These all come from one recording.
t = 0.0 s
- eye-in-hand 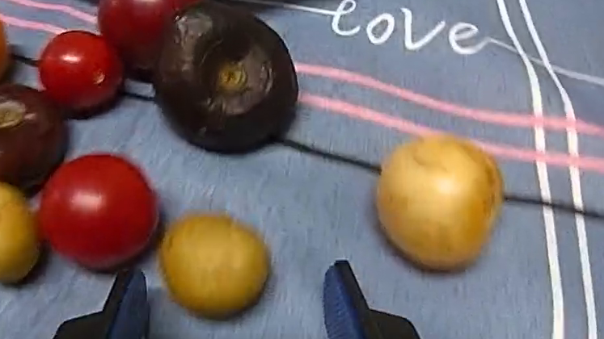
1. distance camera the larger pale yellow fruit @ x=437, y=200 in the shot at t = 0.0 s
11.9 cm.
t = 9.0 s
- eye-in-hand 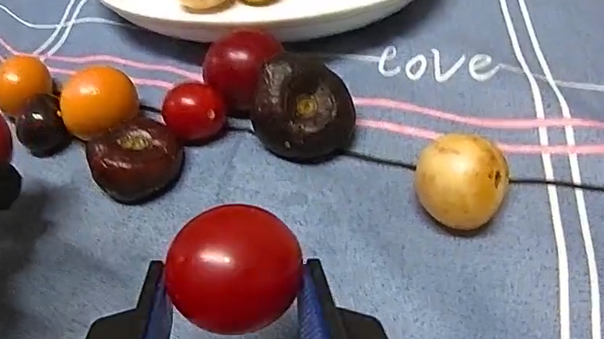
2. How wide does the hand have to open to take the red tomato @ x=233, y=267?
3.2 cm or so.
